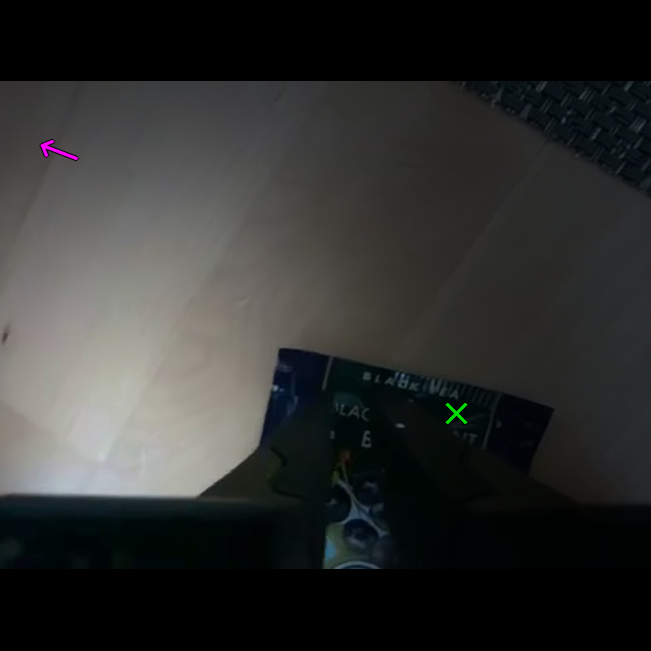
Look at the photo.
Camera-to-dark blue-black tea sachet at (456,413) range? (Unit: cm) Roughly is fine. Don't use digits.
Eleven centimetres.

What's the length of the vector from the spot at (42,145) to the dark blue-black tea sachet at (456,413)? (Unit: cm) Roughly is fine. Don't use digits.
Twelve centimetres.

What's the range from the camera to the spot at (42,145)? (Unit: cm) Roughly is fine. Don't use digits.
Ten centimetres.

